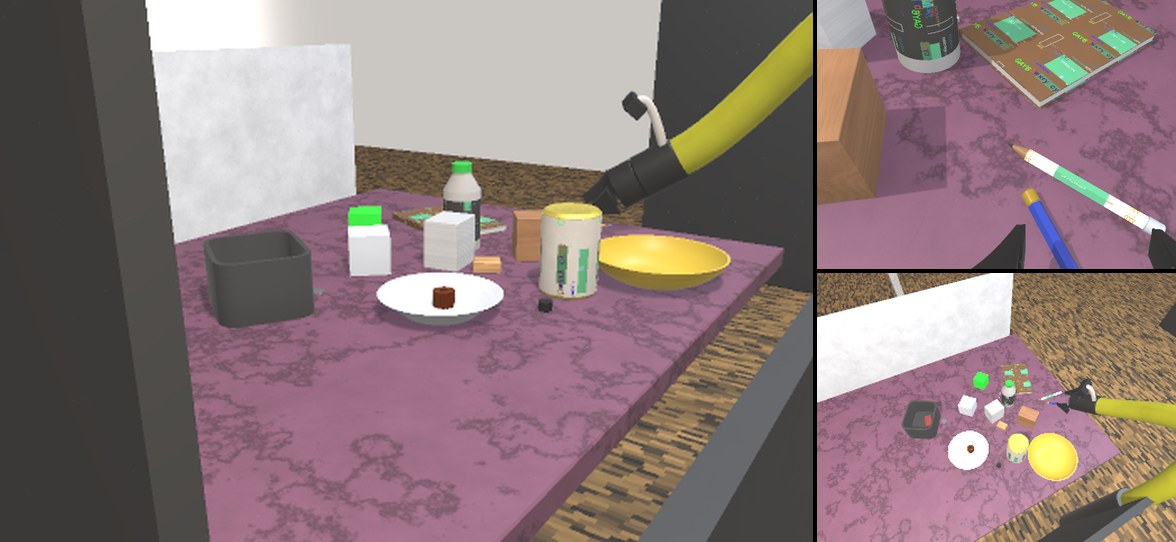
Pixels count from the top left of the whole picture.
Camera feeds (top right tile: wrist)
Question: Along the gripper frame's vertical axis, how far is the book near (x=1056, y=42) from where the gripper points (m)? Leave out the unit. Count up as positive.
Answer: 0.08

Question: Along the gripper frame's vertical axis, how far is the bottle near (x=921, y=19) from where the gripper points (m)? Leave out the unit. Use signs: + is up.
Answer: 0.11

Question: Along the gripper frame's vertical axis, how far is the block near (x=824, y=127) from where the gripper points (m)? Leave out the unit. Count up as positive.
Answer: 0.06

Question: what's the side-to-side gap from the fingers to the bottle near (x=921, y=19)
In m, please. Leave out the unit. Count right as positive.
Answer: -0.12

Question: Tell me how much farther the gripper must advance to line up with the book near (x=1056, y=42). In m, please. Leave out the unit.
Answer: 0.19

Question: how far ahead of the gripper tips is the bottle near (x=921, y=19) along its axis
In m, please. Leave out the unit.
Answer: 0.12

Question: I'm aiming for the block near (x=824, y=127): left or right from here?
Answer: left

